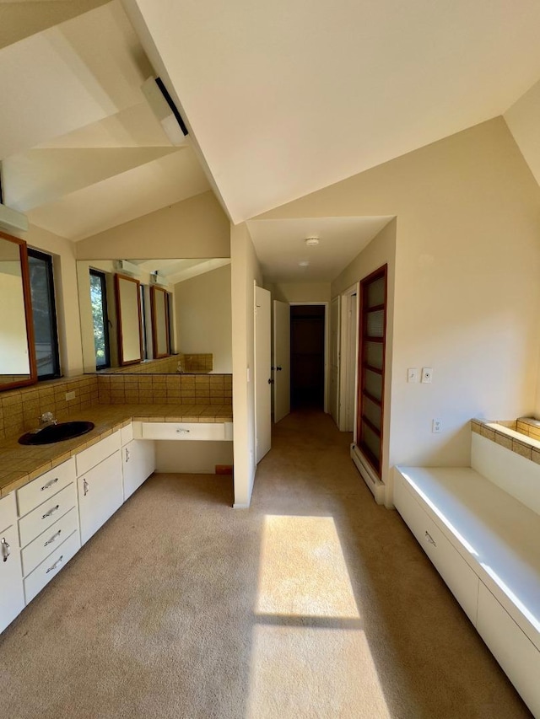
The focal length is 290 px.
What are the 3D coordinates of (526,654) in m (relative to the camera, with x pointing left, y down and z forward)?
(-0.97, 1.12, 1.09)

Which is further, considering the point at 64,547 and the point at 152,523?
the point at 152,523

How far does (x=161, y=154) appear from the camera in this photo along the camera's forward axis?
6.32ft

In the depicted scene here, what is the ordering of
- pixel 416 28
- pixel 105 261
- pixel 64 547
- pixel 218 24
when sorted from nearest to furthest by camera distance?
pixel 218 24 < pixel 416 28 < pixel 64 547 < pixel 105 261

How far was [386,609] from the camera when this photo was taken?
1504 mm

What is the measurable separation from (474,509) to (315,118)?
2.30 m

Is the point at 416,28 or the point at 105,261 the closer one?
the point at 416,28

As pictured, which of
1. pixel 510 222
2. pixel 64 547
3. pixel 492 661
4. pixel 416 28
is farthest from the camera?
pixel 510 222

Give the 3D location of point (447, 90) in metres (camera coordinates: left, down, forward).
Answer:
(-0.90, -1.36, 1.46)

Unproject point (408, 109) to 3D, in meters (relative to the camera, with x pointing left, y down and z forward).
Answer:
(-0.72, -1.29, 1.49)

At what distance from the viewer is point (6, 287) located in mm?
2104

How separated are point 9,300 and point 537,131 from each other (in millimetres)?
3738

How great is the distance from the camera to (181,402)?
284 cm

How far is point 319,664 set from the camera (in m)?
1.26

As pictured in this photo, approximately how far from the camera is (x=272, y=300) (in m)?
4.54

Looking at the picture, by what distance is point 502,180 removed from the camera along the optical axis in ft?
6.64

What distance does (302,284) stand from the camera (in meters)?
4.89

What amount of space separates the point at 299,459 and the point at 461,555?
1.93m

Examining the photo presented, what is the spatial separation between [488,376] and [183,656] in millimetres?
2533

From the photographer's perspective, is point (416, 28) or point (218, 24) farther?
point (416, 28)

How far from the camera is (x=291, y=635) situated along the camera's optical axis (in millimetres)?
1373

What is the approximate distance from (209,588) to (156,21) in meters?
2.37

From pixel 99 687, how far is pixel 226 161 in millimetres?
2399
